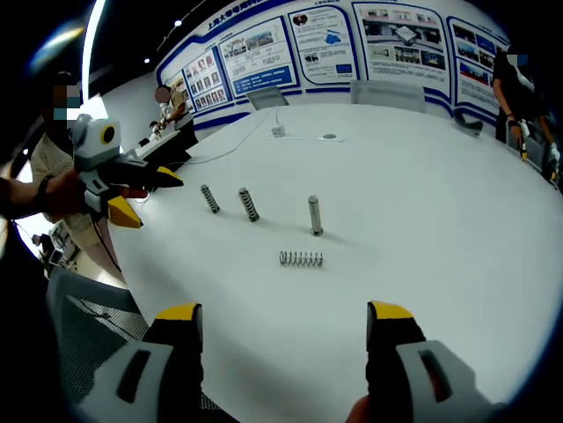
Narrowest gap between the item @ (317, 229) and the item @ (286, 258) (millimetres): 29 millimetres
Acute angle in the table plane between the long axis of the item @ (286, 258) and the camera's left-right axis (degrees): 13 degrees
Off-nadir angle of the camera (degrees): 50 degrees
